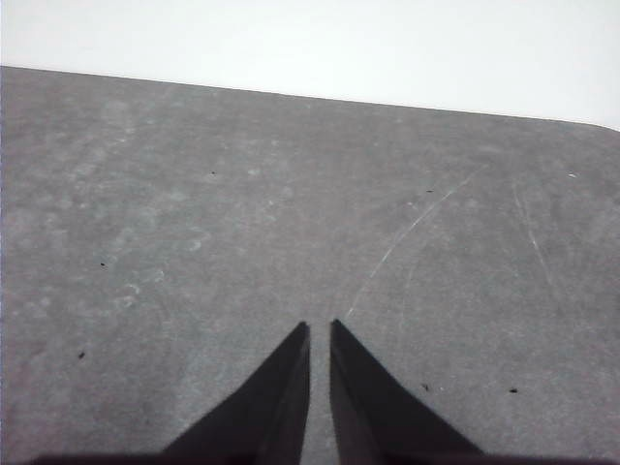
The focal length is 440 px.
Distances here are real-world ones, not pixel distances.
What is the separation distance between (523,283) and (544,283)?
1.8 cm

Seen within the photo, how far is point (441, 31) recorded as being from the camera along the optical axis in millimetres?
632

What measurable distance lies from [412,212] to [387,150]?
0.149 meters

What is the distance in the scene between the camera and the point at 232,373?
0.815 ft

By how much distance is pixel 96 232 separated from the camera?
1.127 feet

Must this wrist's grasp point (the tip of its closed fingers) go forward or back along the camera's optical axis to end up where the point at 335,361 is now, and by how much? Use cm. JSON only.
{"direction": "back", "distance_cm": 2.1}

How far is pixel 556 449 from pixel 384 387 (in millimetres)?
202

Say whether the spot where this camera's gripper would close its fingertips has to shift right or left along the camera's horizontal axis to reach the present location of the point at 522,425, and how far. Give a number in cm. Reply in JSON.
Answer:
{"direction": "right", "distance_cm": 11.1}

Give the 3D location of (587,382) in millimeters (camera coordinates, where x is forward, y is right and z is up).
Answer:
(270, 166, -93)

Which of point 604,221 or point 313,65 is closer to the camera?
point 604,221

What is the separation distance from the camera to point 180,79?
67.0cm

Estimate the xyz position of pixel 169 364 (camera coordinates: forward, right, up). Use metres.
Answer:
(0.249, -0.084, -0.076)

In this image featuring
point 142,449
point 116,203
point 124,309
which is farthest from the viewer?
point 116,203

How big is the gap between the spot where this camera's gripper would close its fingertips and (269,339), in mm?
156

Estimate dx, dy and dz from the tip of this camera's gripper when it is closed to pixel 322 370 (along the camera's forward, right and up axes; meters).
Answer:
(0.133, 0.002, -0.052)

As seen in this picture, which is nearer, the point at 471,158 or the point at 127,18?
the point at 471,158

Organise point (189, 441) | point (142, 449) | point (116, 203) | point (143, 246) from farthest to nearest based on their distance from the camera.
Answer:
point (116, 203), point (143, 246), point (142, 449), point (189, 441)

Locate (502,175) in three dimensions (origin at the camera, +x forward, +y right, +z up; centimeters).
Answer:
(51.8, 21.8, 6.5)

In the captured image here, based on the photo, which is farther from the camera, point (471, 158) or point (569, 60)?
point (569, 60)

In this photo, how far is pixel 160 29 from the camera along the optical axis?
2.069ft

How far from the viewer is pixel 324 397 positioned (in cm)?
24.1

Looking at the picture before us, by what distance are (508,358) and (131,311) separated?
0.793 ft

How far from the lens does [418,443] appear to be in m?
0.068

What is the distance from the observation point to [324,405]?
0.238m

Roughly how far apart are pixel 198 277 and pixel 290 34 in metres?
0.456

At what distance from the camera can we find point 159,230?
1.162 feet

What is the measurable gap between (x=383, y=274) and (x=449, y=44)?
1.494 ft
